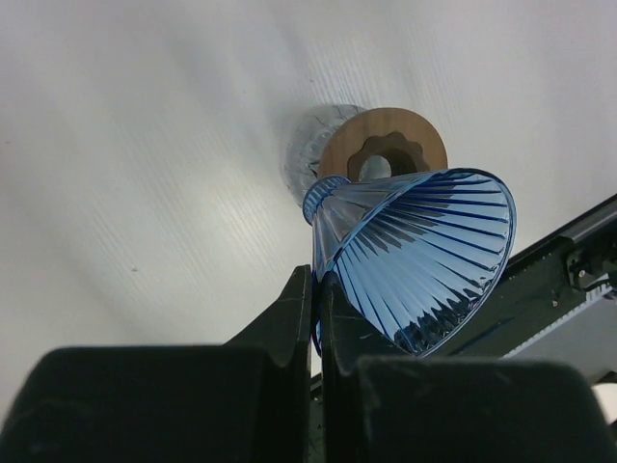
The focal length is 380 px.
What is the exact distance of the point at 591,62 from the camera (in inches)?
16.50

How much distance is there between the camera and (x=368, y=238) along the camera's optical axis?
19.1 cm

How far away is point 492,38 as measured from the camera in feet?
1.23

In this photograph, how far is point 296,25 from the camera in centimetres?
31.6

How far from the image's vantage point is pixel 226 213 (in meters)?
0.35

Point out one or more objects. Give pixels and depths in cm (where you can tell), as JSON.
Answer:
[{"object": "brown ring", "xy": [384, 152]}, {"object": "dripper", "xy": [415, 256], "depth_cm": 18.4}]

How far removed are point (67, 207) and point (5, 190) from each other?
43 millimetres

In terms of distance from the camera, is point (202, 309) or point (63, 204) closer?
point (63, 204)

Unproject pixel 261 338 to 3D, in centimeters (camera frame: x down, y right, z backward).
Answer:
(2.3, -1.1, -8.2)

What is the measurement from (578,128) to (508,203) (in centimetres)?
39.9

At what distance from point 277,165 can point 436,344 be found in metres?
0.23

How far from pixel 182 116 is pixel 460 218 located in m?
0.24

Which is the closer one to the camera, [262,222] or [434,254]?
[434,254]

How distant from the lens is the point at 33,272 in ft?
1.03

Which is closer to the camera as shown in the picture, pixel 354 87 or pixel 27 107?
pixel 27 107

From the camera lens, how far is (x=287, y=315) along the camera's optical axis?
96mm

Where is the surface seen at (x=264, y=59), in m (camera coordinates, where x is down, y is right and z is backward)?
(-0.146, -0.041, -0.317)

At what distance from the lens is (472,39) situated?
36.8cm
